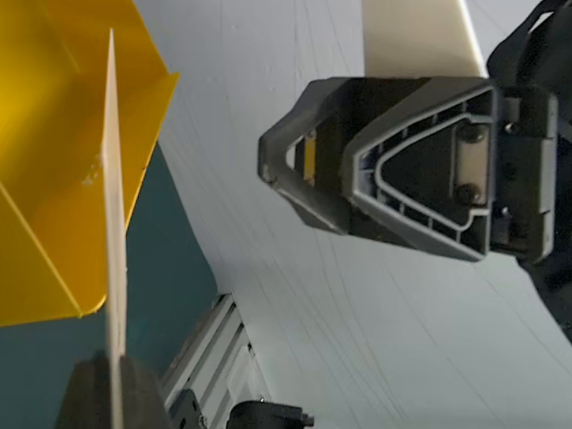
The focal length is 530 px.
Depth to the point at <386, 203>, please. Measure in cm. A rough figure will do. 24 centimetres
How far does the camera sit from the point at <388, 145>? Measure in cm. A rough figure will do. 23 centimetres
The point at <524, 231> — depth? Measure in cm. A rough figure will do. 24 centimetres
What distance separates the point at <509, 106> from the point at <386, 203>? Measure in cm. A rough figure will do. 6 centimetres
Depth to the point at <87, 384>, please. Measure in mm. 88 millimetres
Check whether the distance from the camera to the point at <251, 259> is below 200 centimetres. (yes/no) yes
